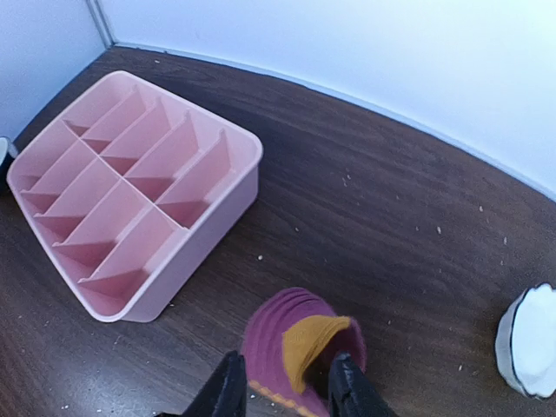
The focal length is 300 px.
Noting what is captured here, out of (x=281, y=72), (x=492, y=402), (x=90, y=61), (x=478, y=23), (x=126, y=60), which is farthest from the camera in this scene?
(x=90, y=61)

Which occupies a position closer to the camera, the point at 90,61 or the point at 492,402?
the point at 492,402

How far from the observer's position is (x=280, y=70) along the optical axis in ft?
1.616

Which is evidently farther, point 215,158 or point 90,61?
point 90,61

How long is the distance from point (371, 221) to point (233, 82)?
12.88 inches

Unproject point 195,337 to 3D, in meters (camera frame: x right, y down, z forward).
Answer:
(-0.092, 0.139, 0.283)

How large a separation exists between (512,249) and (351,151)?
27.5 cm

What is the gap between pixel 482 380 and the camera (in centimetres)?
24.5

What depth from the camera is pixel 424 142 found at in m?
0.407

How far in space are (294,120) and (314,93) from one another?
0.243ft

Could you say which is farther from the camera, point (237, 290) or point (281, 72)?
point (281, 72)

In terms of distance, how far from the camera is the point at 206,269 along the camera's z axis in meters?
0.319

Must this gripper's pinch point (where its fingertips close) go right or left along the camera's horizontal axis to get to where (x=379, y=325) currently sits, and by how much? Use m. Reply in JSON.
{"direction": "right", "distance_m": 0.102}

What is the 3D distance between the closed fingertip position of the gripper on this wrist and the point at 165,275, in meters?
0.186

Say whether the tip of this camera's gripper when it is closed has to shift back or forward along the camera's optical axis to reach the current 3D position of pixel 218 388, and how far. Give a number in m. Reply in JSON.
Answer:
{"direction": "back", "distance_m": 0.025}

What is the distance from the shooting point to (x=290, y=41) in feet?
1.424

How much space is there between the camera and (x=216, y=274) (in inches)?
12.48

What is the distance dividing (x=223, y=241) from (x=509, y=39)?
17.66 inches

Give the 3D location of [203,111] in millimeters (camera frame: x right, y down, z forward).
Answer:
(-91, -110, 323)

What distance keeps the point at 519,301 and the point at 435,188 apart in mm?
188

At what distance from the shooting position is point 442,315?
0.287 meters

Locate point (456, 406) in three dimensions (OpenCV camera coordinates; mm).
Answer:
(194, 222, 235)

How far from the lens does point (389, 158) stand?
0.392 meters

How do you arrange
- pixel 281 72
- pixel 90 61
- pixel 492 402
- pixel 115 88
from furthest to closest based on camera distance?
pixel 90 61, pixel 281 72, pixel 115 88, pixel 492 402

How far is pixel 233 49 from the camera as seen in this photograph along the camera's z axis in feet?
1.633

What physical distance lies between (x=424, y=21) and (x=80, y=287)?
0.507m

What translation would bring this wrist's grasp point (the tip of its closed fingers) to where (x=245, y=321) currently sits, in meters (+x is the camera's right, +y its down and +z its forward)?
(-0.040, 0.065, 0.200)
